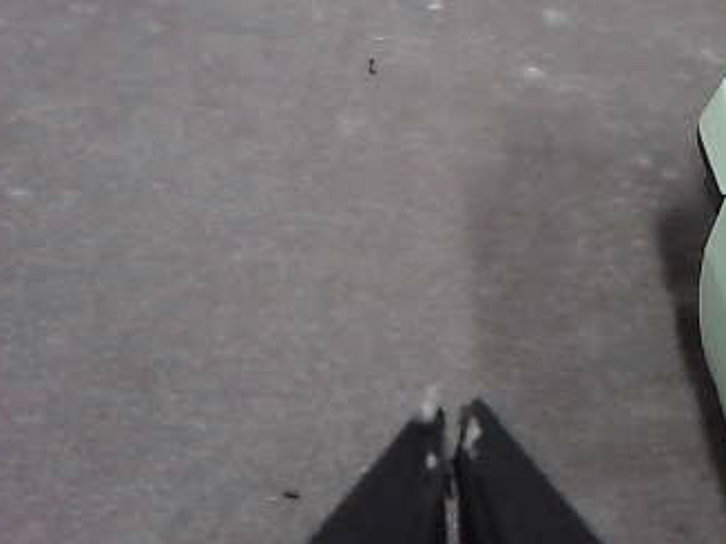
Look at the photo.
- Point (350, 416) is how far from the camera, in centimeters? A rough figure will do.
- 28 cm
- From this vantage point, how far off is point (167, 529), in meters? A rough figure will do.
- 0.25 m
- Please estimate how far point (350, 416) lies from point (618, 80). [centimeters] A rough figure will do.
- 25 cm
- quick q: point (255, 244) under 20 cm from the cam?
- no
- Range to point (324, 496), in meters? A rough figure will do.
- 0.26 m
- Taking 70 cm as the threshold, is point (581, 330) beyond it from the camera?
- no
